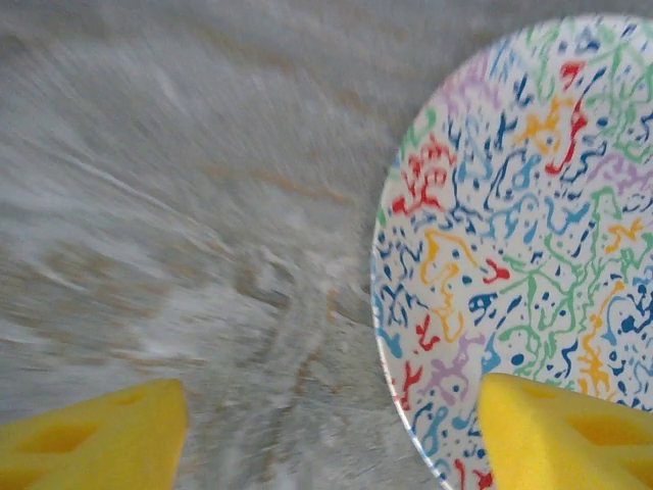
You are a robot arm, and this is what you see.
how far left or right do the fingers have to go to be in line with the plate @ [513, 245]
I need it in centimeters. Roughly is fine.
Looks like 8 cm right.
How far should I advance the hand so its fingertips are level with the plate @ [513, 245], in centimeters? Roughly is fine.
I'd say 9 cm.
